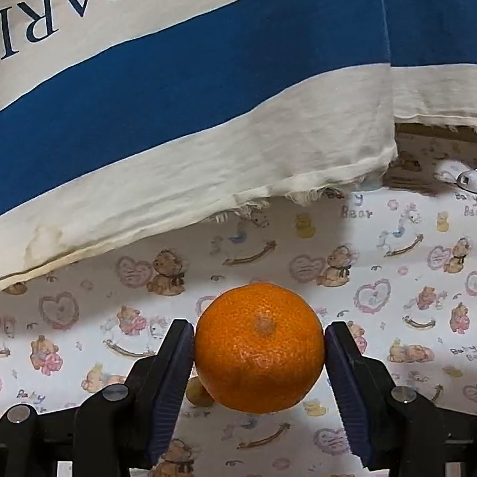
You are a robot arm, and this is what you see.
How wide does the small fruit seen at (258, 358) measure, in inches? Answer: approx. 1.7 in
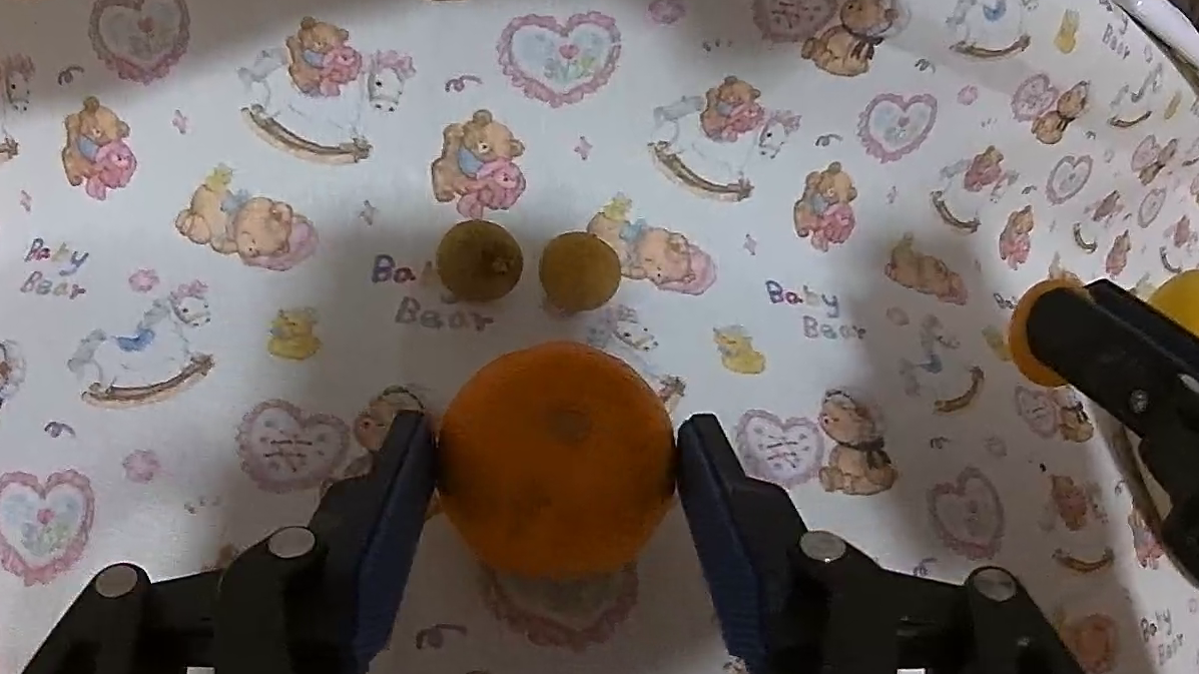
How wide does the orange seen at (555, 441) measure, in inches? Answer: approx. 1.7 in
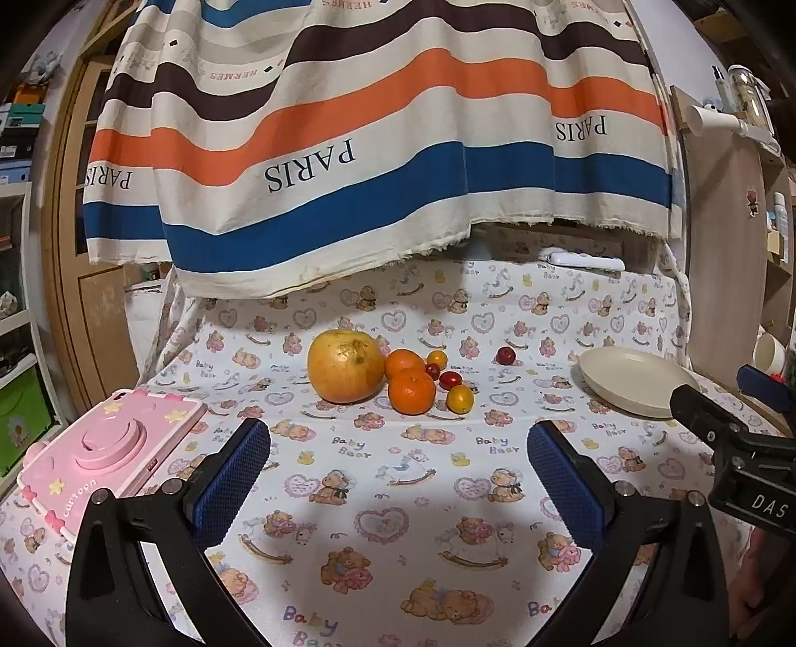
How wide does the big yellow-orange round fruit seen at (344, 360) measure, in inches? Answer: approx. 3.2 in
